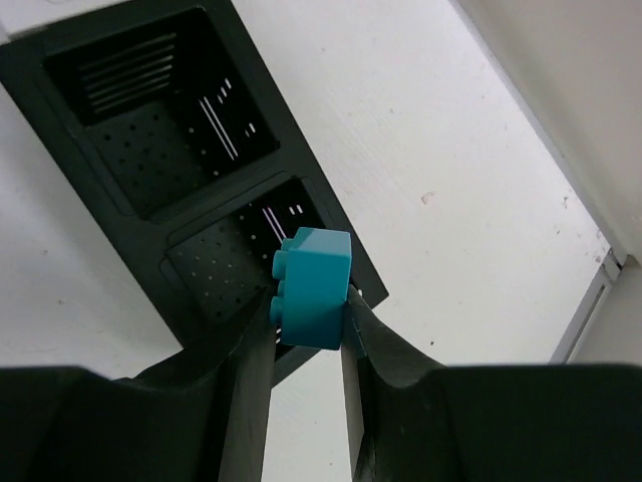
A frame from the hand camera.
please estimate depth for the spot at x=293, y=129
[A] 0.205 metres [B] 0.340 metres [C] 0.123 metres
A
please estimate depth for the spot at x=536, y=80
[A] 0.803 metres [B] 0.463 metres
B
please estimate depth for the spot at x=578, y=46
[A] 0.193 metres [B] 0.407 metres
B
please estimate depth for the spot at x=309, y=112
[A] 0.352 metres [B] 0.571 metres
A
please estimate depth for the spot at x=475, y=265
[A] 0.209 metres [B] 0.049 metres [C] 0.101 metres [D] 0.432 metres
D
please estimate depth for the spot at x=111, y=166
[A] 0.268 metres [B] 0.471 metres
A
